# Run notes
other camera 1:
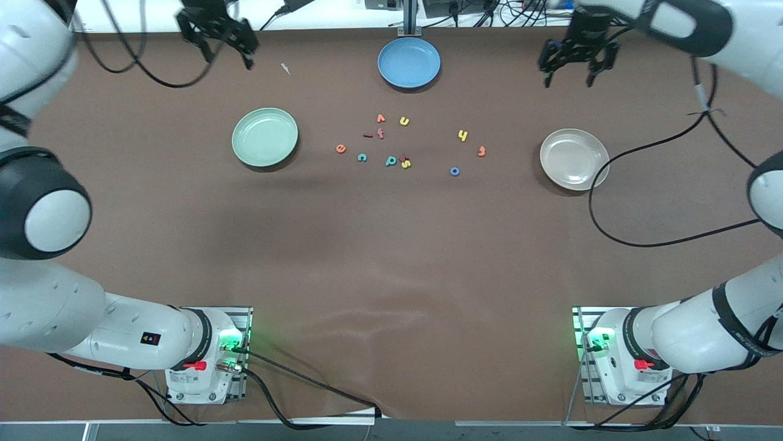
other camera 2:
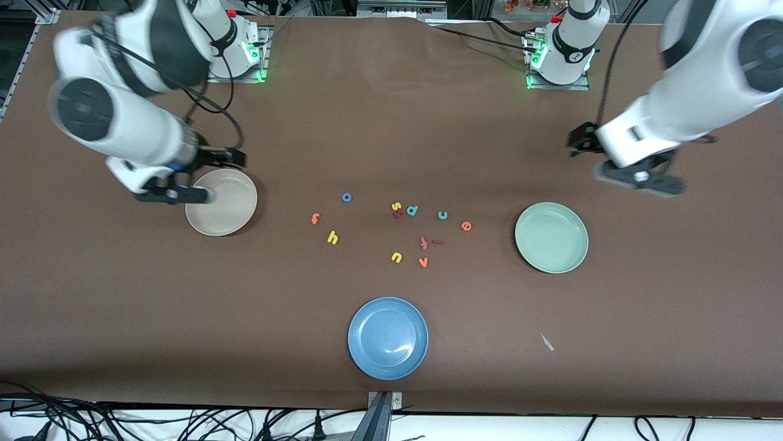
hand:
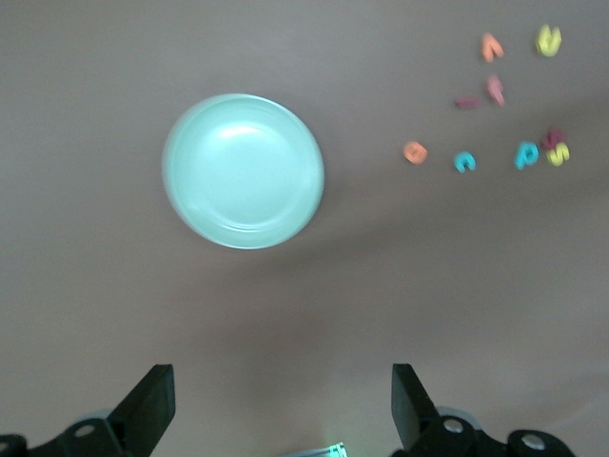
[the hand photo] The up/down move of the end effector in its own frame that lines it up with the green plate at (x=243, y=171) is 114 mm up.
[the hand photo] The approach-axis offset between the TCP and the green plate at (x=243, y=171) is 337 mm.
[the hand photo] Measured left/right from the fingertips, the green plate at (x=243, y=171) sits 76 mm left.
